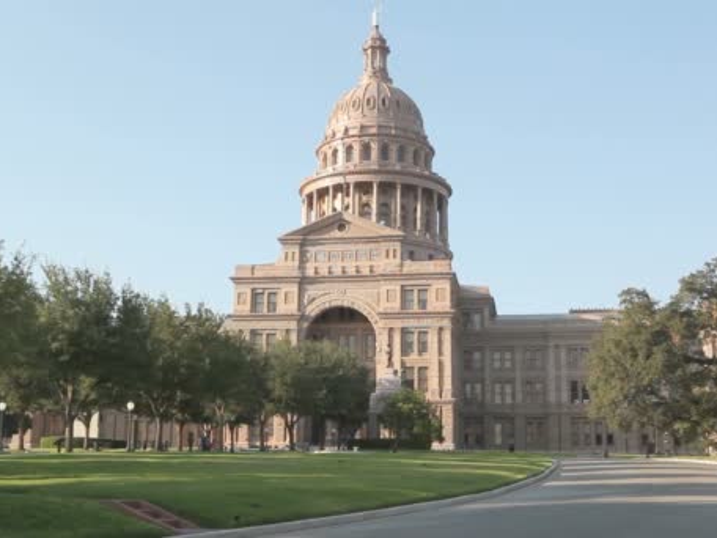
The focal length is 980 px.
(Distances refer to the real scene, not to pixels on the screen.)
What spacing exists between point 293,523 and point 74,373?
122 feet

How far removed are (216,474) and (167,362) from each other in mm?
32660

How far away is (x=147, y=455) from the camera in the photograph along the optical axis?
1966 inches

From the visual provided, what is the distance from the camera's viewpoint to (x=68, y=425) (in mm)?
55964

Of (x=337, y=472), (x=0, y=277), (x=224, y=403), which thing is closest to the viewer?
(x=337, y=472)

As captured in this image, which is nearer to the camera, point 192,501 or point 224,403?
point 192,501

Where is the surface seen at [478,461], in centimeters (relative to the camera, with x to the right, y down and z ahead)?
(698, 1119, 5705)

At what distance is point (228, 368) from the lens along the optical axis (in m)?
68.3

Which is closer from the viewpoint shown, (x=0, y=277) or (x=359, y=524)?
(x=359, y=524)

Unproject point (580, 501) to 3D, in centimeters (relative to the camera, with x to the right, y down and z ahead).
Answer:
(651, 680, 2889)

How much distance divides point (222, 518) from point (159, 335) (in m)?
46.0

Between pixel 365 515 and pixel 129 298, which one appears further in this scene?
pixel 129 298

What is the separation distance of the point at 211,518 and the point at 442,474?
1996 centimetres

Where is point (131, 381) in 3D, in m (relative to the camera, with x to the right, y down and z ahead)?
(-13.01, 6.44, 55.56)

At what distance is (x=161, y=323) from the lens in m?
67.3

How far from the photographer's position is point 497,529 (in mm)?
20783

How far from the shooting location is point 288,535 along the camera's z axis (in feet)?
65.1

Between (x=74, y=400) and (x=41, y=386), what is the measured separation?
3016 millimetres

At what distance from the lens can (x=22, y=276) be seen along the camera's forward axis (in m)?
45.8

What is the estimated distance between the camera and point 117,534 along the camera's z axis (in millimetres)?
17922

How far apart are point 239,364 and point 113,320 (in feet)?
49.7

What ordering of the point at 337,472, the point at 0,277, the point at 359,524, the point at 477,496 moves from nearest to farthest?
the point at 359,524, the point at 477,496, the point at 337,472, the point at 0,277

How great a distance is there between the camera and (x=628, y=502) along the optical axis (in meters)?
28.2
